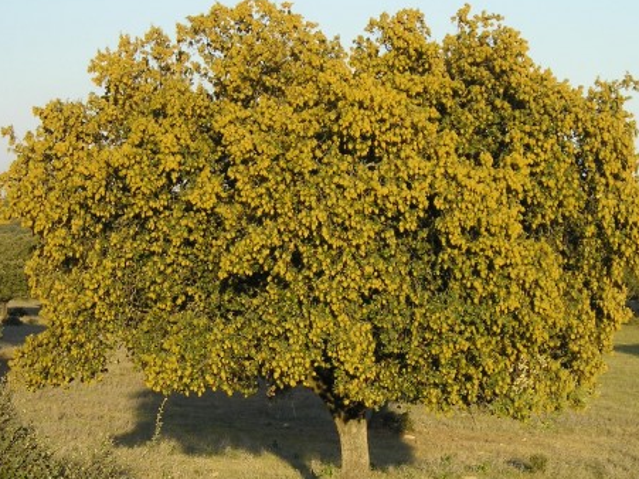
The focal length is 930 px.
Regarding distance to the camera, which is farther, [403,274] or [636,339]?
[636,339]

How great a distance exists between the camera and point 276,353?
13.7 m

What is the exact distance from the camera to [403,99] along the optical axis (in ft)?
44.4

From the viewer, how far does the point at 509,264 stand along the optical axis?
1281 cm

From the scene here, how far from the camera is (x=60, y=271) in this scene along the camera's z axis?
15.3 meters

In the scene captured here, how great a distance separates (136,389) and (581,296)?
1135 inches

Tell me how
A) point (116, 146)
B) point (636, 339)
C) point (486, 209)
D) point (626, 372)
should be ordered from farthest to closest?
point (636, 339) > point (626, 372) > point (116, 146) > point (486, 209)

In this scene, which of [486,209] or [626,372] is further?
[626,372]

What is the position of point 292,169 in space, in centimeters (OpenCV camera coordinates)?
(-38, -98, 1307)

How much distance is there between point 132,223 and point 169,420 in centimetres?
1858

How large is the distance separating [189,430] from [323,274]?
18029 mm

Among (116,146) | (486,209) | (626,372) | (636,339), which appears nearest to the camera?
(486,209)

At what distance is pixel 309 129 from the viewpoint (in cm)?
1336

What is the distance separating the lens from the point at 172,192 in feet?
47.3

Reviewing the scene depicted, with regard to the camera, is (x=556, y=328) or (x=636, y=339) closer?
(x=556, y=328)

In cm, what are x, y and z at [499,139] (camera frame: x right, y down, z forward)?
(279, -155, 1431)

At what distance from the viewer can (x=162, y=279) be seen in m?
14.1

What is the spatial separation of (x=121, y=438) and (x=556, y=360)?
16.0 m

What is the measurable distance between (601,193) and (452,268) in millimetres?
2692

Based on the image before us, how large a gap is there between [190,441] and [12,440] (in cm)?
1766

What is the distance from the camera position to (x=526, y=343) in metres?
13.4

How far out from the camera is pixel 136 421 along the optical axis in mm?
30736

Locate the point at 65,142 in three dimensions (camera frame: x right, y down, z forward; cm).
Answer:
(-392, -150, 1459)
